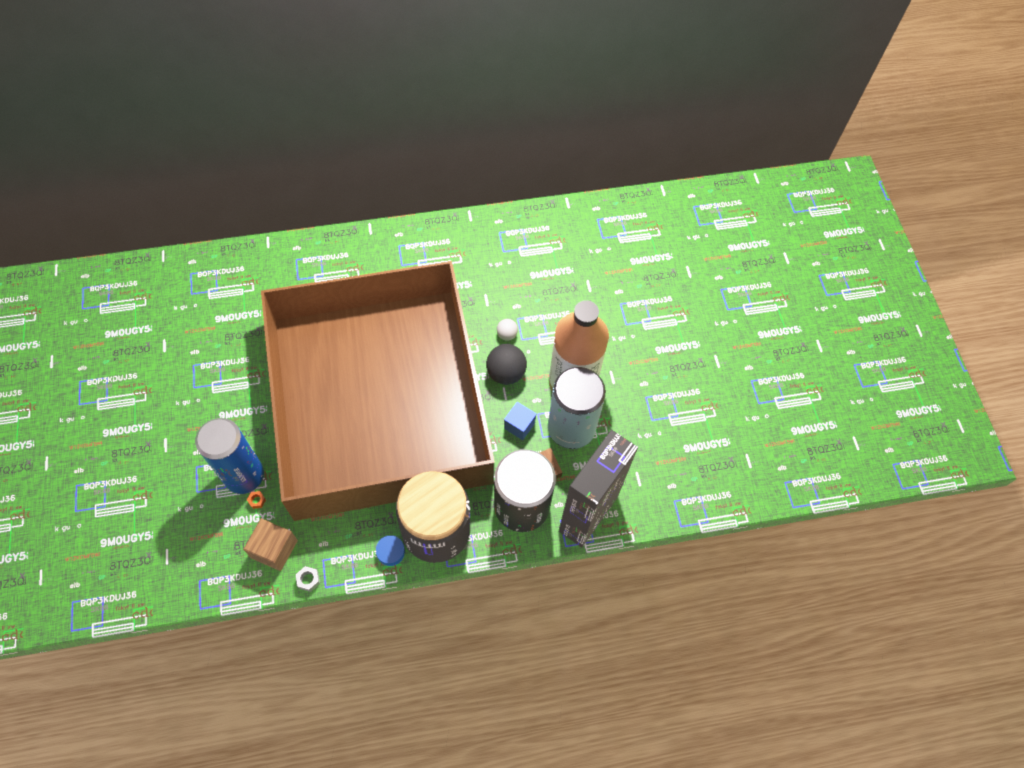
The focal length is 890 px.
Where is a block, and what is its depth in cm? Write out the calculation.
Pixel: (270, 544)
Endpoints: (251, 535), (289, 553)
Size in pixels = sqrt((289 - 251)^2 + (553 - 535)^2) = 42 px
True size: about 5.1 cm
Depth = focal length * true size / size in pixels = 890 * 5.1 / 42 = 108.1 cm
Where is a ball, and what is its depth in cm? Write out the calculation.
Pixel: (506, 364)
Endpoints: (486, 364), (526, 364)
Size in pixels = 526 - 486 = 40 px
True size: about 5.4 cm
Depth = focal length * true size / size in pixels = 890 * 5.4 / 40 = 120.2 cm
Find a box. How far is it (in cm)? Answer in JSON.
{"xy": [596, 487], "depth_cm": 99.7}
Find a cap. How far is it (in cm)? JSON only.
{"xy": [390, 550], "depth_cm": 112.3}
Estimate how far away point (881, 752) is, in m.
1.845
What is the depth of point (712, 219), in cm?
138.0
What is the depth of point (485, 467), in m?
1.119
